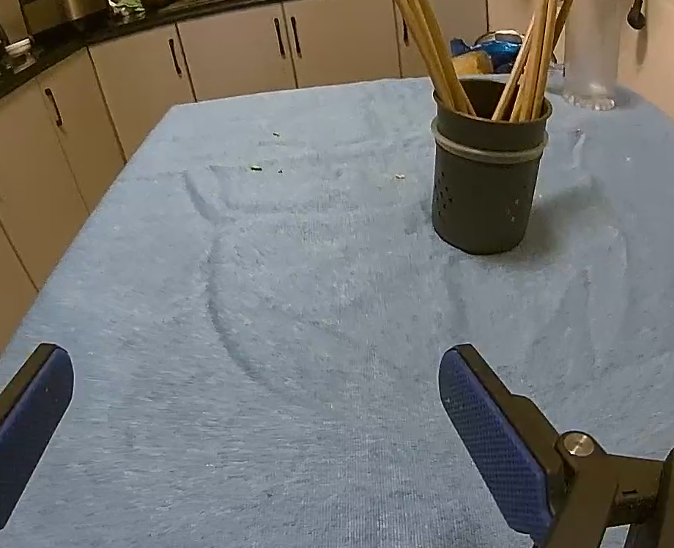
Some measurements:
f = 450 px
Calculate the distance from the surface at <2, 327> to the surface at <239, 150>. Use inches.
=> It comes to 35 inches.
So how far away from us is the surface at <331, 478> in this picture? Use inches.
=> About 8 inches.
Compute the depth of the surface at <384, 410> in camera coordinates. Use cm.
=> It's roughly 24 centimetres from the lens.
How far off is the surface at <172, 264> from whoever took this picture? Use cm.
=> Looks like 35 centimetres.
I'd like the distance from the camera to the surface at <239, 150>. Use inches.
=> Around 19 inches.
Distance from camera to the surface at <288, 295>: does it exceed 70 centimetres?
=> no
